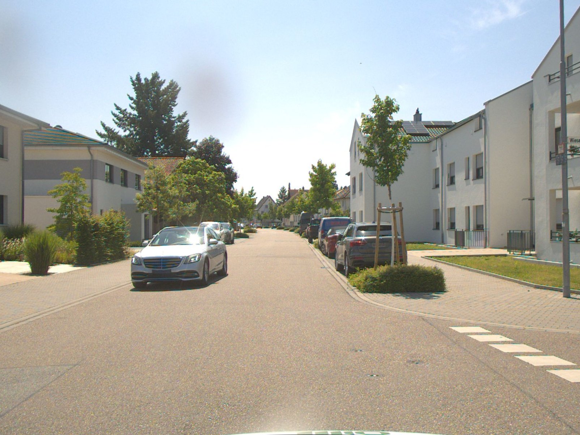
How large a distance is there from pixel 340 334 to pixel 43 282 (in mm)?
11695

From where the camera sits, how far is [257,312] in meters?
10.3

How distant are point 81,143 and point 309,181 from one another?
15187 mm

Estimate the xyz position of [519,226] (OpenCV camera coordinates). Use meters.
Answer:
(12.53, 0.46, 31.51)

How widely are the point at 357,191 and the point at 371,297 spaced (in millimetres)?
35615

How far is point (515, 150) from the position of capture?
31556 mm

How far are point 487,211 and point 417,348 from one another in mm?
26505

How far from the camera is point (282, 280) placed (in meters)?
16.9

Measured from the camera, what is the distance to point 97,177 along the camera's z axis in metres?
38.6

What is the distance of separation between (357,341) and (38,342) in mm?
4366

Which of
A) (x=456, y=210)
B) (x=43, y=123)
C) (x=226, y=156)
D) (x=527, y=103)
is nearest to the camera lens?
(x=43, y=123)

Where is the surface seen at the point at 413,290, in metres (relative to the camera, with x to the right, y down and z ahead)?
(2.84, 1.60, 13.44)

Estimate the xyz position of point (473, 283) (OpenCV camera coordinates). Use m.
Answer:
(4.72, 1.61, 14.88)

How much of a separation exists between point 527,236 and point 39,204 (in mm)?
28342

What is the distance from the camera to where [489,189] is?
31.6m

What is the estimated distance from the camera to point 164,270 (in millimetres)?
14933

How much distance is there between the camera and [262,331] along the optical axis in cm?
839

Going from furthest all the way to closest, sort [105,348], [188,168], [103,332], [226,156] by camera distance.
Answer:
1. [226,156]
2. [188,168]
3. [103,332]
4. [105,348]

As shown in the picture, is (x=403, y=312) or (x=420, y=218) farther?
(x=420, y=218)

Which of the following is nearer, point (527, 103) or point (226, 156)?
point (527, 103)

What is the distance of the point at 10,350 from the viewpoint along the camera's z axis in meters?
7.61

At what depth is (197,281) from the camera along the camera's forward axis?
15280 mm

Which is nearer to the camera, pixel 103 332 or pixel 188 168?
pixel 103 332
